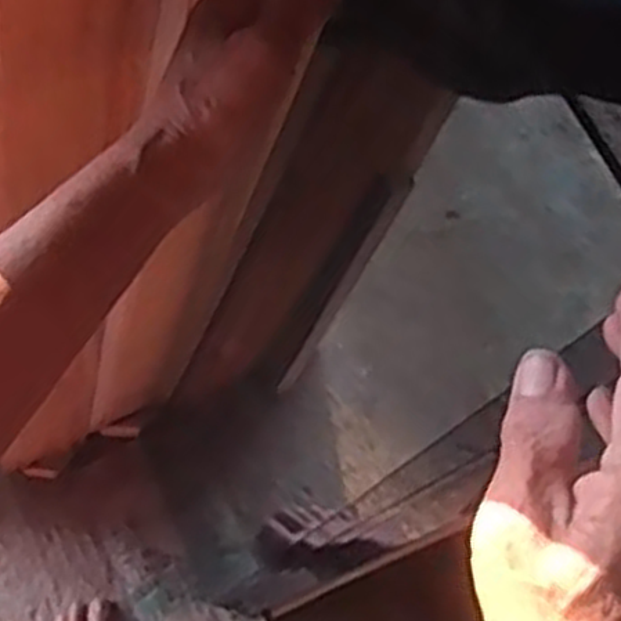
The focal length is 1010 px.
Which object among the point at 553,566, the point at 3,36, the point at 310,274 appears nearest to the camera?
the point at 553,566

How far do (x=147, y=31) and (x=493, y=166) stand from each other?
145.3 centimetres

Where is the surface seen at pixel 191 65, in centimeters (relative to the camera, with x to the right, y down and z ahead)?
(-5.4, -11.2, 45.7)

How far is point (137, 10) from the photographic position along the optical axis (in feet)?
1.69

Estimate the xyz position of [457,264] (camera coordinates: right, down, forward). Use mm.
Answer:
(256, -80, 1790)

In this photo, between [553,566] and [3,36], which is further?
[3,36]

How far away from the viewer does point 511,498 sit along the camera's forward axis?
0.34 meters

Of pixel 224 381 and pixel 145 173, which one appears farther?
pixel 224 381

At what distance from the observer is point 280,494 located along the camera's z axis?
1.42 metres

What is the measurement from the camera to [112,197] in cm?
42.5

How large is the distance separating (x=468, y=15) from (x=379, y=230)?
640 mm

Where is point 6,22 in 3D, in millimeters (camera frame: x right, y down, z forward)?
(-147, -139, 478)

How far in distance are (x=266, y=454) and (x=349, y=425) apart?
0.15 metres

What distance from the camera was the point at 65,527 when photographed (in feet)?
4.35

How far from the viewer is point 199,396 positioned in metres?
1.32

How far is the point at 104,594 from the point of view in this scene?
1.30 m

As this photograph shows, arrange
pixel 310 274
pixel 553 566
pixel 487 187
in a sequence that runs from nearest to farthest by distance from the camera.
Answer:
pixel 553 566 → pixel 310 274 → pixel 487 187

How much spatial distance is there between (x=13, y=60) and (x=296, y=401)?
40.01 inches

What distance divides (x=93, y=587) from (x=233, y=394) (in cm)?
30.7

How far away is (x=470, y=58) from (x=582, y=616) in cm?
26.1

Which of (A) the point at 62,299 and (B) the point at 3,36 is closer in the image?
(A) the point at 62,299

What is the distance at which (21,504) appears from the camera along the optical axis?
4.336ft

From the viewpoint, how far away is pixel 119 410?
1.25 meters
